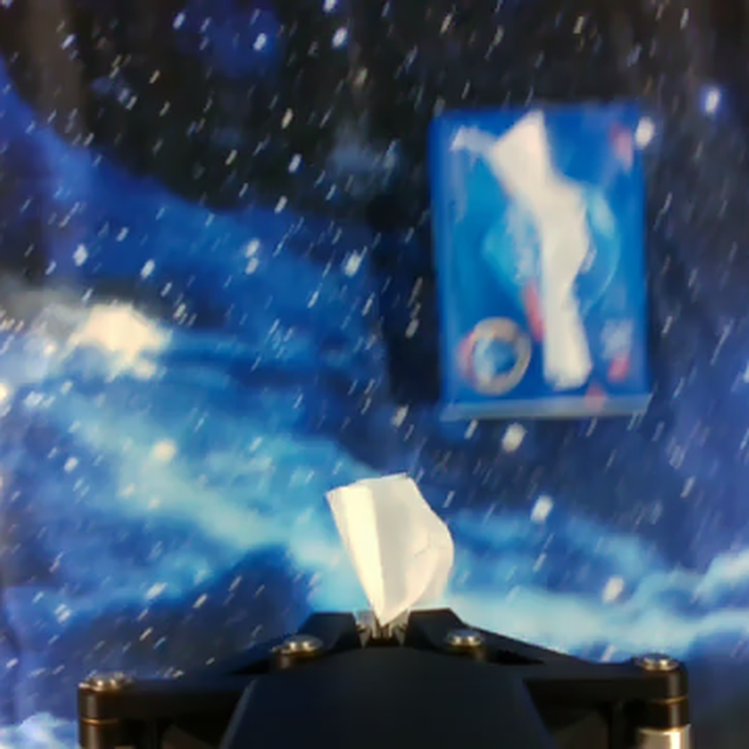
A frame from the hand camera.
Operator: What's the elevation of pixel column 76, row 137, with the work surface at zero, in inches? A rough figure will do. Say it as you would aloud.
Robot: Zero inches.
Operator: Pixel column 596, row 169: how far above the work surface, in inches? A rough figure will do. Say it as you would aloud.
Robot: Two inches.
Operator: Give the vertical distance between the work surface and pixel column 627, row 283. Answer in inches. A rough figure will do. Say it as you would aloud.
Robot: Two inches.
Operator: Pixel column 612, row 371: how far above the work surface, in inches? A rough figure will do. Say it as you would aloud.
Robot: Two inches.
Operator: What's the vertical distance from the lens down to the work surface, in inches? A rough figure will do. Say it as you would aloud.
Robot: Eighteen inches.
